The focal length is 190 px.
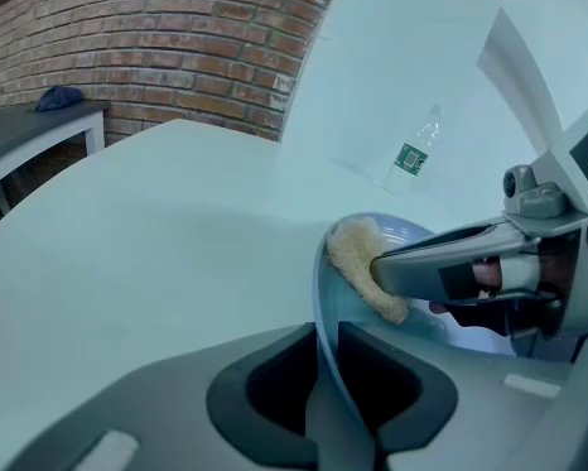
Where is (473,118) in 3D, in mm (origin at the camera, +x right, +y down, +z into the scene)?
(504, -347, 347)

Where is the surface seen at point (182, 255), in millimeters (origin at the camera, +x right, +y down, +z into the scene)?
(-86, 15, 138)

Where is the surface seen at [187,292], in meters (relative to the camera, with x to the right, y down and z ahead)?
(-0.071, 0.037, 0.118)

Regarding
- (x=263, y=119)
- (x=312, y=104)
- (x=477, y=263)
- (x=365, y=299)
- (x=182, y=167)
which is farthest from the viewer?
(x=263, y=119)

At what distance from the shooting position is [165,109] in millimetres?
511

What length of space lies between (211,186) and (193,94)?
0.522 metres

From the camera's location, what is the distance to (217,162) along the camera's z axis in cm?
27.5

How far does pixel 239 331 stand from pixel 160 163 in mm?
239

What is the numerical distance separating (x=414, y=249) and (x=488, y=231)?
50mm

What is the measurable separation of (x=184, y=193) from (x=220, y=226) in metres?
0.064

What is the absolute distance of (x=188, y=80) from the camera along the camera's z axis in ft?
1.529

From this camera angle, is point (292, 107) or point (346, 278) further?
point (292, 107)

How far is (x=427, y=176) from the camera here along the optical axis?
1.552ft

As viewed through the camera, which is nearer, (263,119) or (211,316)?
(211,316)

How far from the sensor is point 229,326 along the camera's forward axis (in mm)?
111

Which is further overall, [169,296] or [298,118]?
[298,118]

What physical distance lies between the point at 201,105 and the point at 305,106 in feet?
1.218

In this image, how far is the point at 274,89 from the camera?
0.507 metres

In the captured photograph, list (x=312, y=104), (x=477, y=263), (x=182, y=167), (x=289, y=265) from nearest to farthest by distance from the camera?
(x=477, y=263)
(x=289, y=265)
(x=182, y=167)
(x=312, y=104)

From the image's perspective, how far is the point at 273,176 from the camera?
0.959 feet

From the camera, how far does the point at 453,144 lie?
1.329 feet

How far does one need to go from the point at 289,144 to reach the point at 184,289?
420 millimetres

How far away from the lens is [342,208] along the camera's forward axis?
0.909 ft
